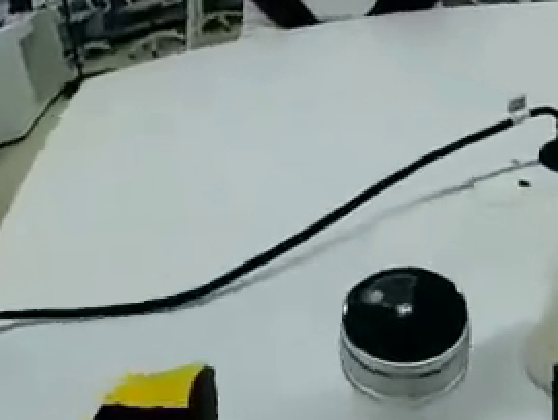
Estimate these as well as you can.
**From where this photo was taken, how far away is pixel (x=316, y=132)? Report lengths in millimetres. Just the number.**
431

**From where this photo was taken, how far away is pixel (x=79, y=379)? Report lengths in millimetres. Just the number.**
239

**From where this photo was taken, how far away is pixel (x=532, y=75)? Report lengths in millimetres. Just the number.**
475

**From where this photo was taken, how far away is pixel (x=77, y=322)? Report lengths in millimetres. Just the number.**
278

